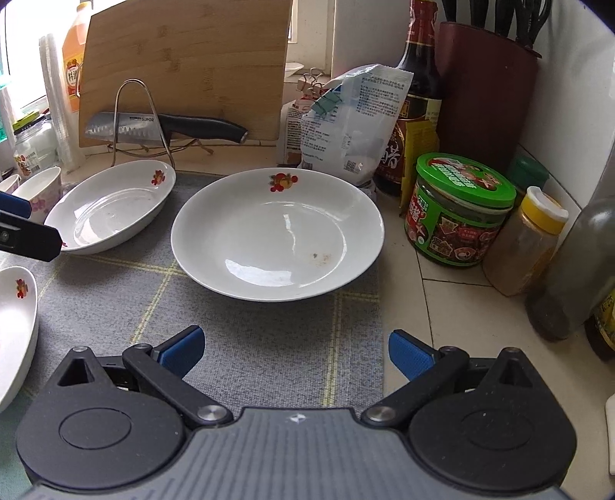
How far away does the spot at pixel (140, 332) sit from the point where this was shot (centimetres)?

It's roughly 19.3 cm from the lens.

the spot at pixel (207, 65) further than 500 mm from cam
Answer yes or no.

no

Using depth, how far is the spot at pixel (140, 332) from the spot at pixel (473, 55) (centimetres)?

My estimate is 41.7 cm.

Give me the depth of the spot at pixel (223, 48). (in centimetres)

Close to 27.7 cm.

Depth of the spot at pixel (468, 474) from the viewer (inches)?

Its depth is about 1.3 in.

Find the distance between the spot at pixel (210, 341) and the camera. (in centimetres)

It's about 19.3 cm away.

